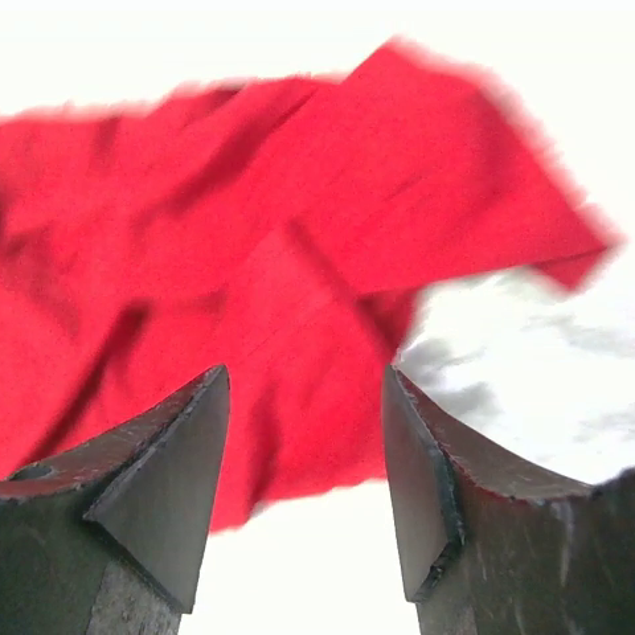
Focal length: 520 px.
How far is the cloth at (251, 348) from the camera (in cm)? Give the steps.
Real size ≈ 21.2 cm
Opposite edges: (214, 88), (274, 502)
Size in pixels = √((274 - 214)² + (502 - 88)²) = 418 px
Depth = focal length · real size / size in pixels = 520 · 21.2 / 418 = 26.4 cm
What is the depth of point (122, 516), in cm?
7.3
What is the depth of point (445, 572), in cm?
7.2
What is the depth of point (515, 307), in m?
0.241
